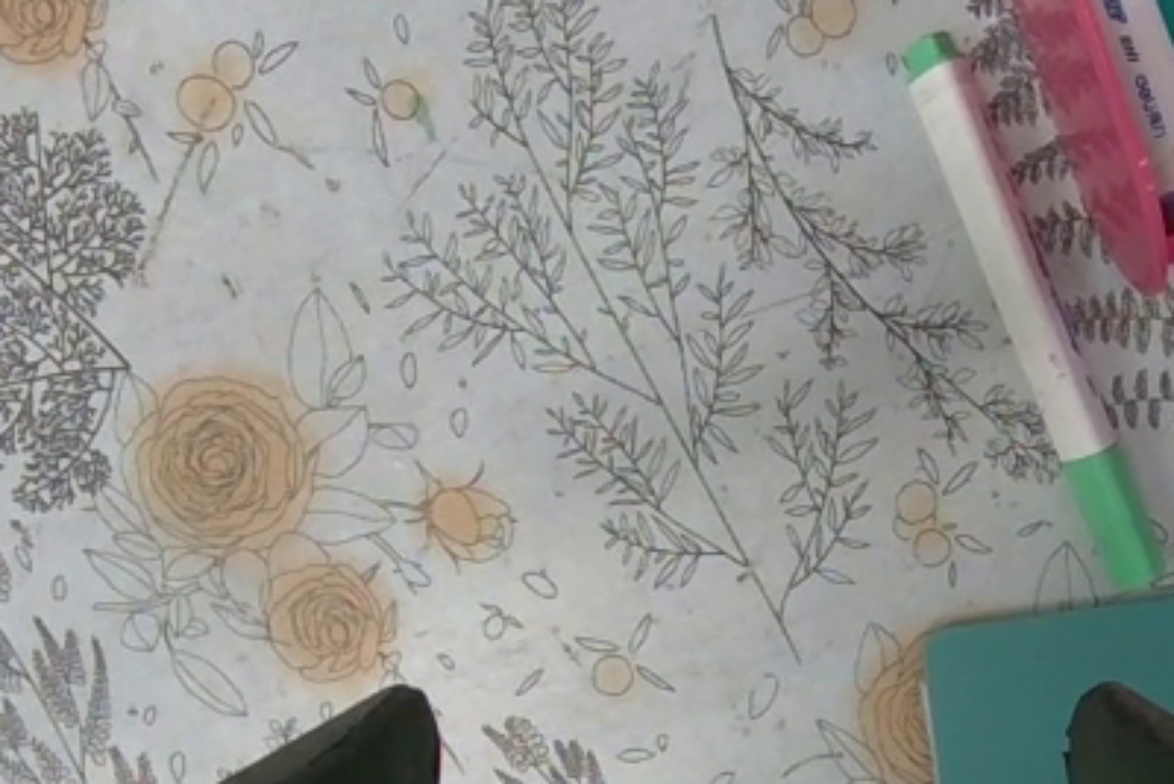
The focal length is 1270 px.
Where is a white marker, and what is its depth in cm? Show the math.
Location: (940, 71)
Edge pixels: (923, 40), (1141, 586)
Apparent size = √((1141 − 923)² + (586 − 40)²) = 588 px
Real size ≈ 12.2 cm
Distance from the camera = focal length × real size ÷ apparent size = 1270 × 12.2 ÷ 588 = 26.4 cm
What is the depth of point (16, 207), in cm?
27.3
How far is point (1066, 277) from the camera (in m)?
0.273
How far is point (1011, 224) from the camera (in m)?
0.260
